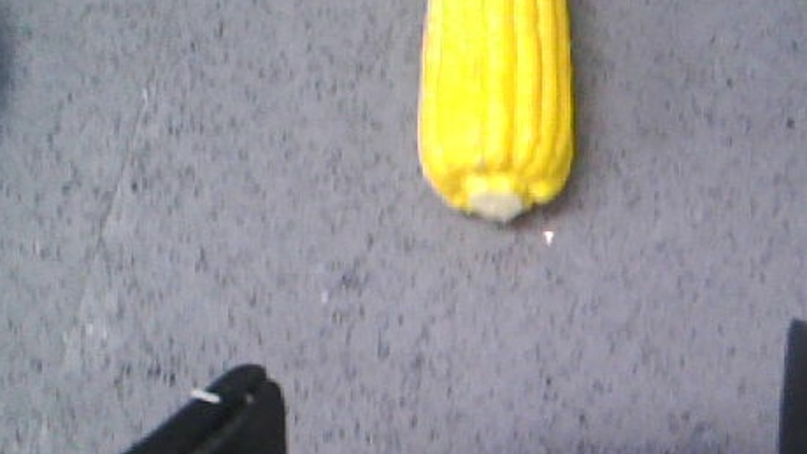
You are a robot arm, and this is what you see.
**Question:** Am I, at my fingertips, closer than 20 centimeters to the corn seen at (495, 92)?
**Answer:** Yes.

